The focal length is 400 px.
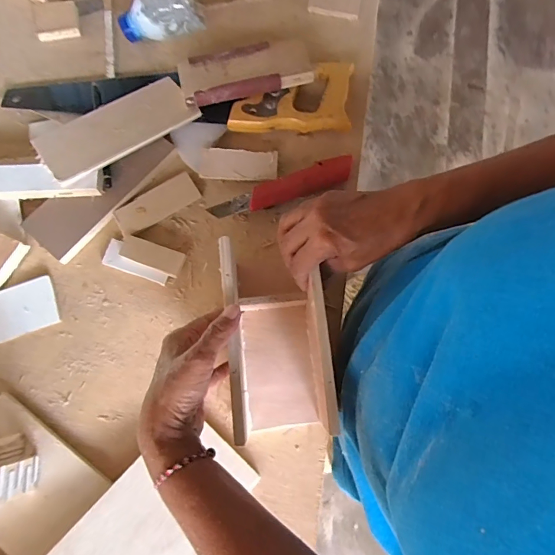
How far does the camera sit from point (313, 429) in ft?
1.305

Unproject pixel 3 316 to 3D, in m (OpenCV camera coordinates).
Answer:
(-0.285, 0.041, 0.414)

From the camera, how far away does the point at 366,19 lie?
0.494m

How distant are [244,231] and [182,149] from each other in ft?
0.398

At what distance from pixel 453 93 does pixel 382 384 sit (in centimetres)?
143.8

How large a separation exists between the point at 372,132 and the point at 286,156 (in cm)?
97.0

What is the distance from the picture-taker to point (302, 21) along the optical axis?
20.44 inches

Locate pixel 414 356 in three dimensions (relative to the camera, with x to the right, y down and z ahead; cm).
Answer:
(8.8, 5.1, 25.6)

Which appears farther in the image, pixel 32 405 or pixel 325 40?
pixel 325 40

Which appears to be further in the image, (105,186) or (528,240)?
(105,186)

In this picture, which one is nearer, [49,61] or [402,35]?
[49,61]

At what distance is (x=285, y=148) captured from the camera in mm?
469

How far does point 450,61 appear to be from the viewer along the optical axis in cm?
141.0

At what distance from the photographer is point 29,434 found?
0.386m

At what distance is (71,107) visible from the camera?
476mm

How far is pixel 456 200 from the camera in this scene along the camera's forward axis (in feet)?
0.999

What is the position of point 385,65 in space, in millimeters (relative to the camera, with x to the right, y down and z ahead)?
(379, -745, 1403)

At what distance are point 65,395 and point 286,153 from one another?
353mm

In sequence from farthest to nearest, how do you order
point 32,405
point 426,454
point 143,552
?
point 32,405, point 143,552, point 426,454

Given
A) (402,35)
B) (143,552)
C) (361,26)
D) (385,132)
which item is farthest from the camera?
(402,35)

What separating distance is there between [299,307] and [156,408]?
181 millimetres

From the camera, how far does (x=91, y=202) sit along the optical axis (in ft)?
1.438

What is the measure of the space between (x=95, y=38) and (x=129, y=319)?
0.362 m
